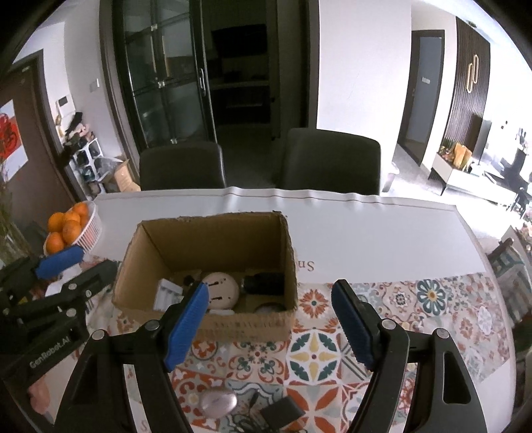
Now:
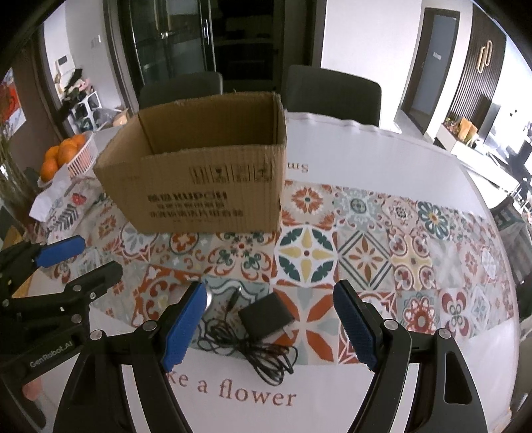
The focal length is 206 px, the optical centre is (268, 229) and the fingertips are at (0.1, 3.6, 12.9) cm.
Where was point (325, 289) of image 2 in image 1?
[329, 385]
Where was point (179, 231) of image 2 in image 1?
[198, 338]
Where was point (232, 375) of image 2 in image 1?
out of view
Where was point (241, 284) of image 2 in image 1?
[260, 386]
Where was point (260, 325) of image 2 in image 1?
[277, 417]
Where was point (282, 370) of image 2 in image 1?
out of view
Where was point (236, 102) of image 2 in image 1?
[243, 222]
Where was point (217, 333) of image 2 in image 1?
[243, 425]
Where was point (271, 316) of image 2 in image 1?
[285, 410]
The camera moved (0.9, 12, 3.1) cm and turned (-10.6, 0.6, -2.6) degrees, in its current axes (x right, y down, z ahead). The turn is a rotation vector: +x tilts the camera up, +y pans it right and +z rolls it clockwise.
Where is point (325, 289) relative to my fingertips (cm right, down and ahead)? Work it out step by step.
Same point in image 1: (329, 385)
Lens distortion: too large to triangulate
Depth ≈ 25.3 cm
Right of the camera ≈ 7.3 cm
Down from the camera ≈ 7.8 cm
From the fingertips = (right, down, depth) − fingertips = (7.3, 7.8, 25.3) − (0.1, 3.6, 12.9) = (7.2, 4.2, 12.4) cm
Would closing now pinch that exact spot? no
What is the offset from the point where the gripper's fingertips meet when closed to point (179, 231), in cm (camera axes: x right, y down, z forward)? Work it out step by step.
Same point in image 1: (198, 338)
Lens distortion: too large to triangulate
Depth ≈ 29.0 cm
Right of the camera ≈ -13.6 cm
Down from the camera ≈ 0.3 cm
From the fingertips = (right, down, depth) − fingertips = (-13.6, 0.3, 29.0) − (0.1, 3.6, 12.9) = (-13.7, -3.3, 16.1) cm
Would closing now pinch that exact spot? no
